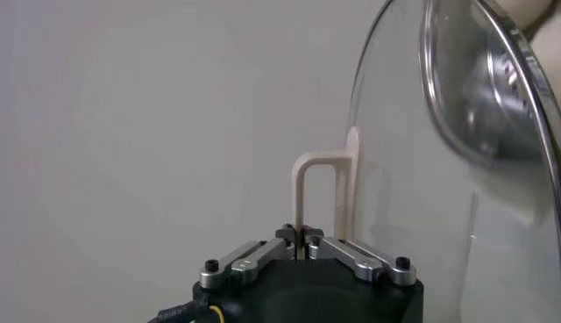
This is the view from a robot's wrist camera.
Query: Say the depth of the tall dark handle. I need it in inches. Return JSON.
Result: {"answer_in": null}
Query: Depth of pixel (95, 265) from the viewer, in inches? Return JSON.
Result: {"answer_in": 24.5}
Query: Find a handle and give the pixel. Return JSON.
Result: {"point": [323, 186]}
